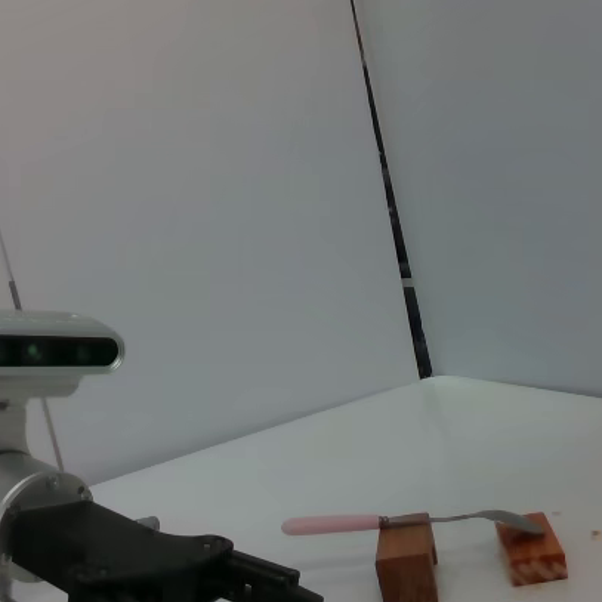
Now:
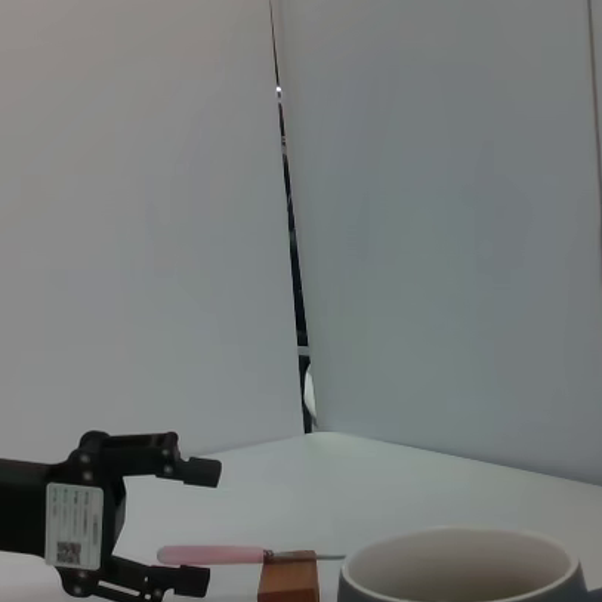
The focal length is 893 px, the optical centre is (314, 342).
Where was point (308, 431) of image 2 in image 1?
[422, 377]
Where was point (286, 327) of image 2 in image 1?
[388, 279]
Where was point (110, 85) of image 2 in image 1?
[191, 65]
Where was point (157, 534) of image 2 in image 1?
[283, 498]
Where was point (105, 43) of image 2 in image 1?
[182, 25]
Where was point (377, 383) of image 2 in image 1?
[484, 326]
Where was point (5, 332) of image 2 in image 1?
[125, 317]
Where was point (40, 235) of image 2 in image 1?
[145, 222]
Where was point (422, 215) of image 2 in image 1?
[512, 155]
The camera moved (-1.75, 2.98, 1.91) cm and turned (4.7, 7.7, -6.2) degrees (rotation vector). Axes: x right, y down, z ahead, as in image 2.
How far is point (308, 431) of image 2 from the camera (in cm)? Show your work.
Match in image 1: (422, 377)
Lens distortion: small
Without the rotation = (422, 377) rotated by (-4.7, -7.7, 6.2) degrees = (294, 455)
Shift in y = 455 - 431 = 24 px
Pixels from centre = 455 - 342 = 113 px
Depth = (focal length × move down - pixels from centre × move ahead) / shift = (893 × 2.98 - 113 × 1.91) / 24 = (2661.14 - 215.83) / 24 = 2445.31 / 24 = 101.9 cm
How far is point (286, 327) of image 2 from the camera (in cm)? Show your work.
Match in image 1: (388, 279)
Lens distortion: small
Without the rotation = (388, 279) rotated by (-4.7, -7.7, 6.2) degrees = (270, 354)
Shift in y = 354 - 327 = 27 px
Pixels from centre = 354 - 342 = 12 px
Depth = (focal length × move down - pixels from centre × move ahead) / shift = (893 × 2.98 - 12 × 1.91) / 27 = (2661.14 - 22.92) / 27 = 2638.22 / 27 = 97.7 cm
